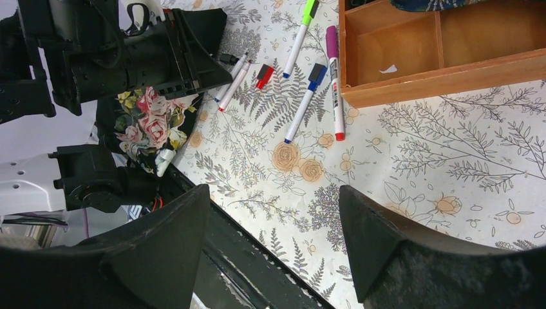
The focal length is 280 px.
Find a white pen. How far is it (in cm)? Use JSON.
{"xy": [237, 80], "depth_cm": 41.6}
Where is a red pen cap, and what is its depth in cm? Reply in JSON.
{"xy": [266, 72], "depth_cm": 38.0}
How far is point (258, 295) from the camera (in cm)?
35.1
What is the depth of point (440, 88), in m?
0.26
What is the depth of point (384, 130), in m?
0.30
